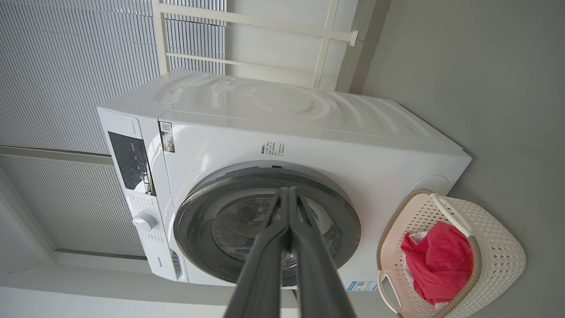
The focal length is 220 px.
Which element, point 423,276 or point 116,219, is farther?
point 116,219

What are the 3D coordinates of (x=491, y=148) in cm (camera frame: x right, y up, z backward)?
(47.8, 6.5, -46.9)

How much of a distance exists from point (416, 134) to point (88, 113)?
1.894 m

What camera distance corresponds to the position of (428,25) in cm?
70.7

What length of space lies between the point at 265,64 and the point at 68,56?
119.6 cm

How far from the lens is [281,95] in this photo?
26.74 inches

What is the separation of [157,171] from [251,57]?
1.063 meters

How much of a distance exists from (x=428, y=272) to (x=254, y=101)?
22.71 inches

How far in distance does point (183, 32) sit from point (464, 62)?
52.12 inches

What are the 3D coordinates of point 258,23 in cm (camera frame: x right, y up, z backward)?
(-11.6, 80.4, -111.6)

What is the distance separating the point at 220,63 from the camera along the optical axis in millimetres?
1294

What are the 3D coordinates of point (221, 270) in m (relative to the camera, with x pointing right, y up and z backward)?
(-0.181, -0.286, -0.663)

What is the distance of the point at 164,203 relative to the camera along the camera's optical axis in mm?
546

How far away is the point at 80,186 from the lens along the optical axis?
1638 mm

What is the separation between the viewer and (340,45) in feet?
4.087

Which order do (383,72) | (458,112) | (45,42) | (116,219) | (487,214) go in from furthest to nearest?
(116,219) > (45,42) > (383,72) > (458,112) > (487,214)

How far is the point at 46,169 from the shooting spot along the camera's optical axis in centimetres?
155.9

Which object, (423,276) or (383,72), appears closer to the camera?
(423,276)

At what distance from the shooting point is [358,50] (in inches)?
43.59

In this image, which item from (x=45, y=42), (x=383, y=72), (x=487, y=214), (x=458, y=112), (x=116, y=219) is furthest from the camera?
(x=116, y=219)

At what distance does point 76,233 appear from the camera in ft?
6.132

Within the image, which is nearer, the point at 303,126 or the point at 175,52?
the point at 303,126

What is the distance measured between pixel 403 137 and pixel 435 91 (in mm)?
283
